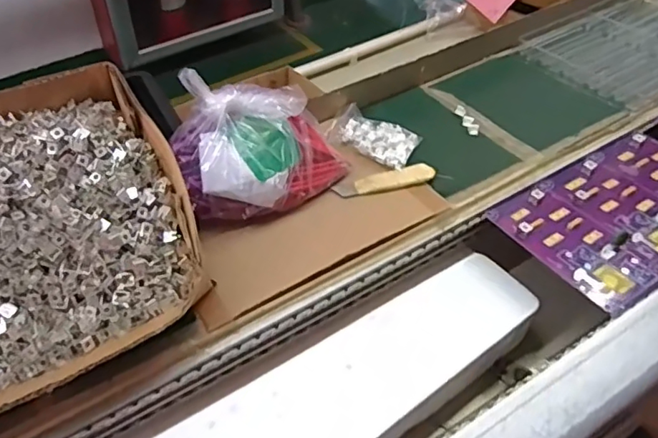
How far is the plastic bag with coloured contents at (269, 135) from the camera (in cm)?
56.1
